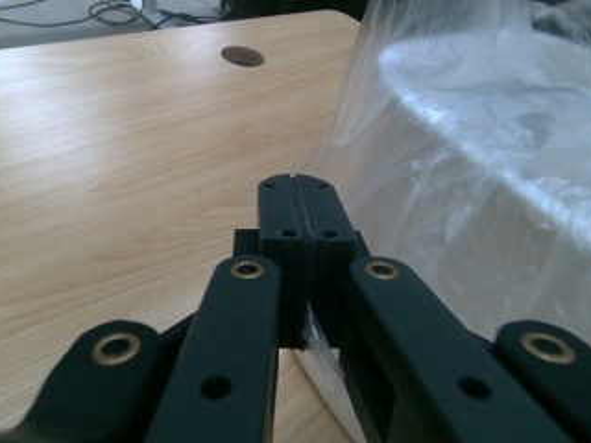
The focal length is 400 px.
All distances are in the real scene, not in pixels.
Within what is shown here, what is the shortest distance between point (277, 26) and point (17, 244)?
43.4cm

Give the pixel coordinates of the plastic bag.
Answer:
[468, 174]

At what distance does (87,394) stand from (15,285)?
0.193 m

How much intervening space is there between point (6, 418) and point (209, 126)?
24.7 cm

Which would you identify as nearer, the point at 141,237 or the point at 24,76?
the point at 141,237

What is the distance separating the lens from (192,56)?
0.418m

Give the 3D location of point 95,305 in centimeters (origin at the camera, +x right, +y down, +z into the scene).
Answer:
(-10.7, 4.5, 20.4)

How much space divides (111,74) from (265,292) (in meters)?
0.363

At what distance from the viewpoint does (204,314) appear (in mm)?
64

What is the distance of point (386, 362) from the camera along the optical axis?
0.206 ft

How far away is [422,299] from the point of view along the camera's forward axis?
7.0 centimetres

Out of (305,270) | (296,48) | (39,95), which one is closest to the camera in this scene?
(305,270)

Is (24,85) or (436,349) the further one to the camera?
(24,85)

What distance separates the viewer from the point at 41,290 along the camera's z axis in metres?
0.202

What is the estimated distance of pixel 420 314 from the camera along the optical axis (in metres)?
0.066

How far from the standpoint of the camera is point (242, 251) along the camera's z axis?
95mm

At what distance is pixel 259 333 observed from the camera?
61 millimetres

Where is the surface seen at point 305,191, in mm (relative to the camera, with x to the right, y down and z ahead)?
(3, -9, 113)
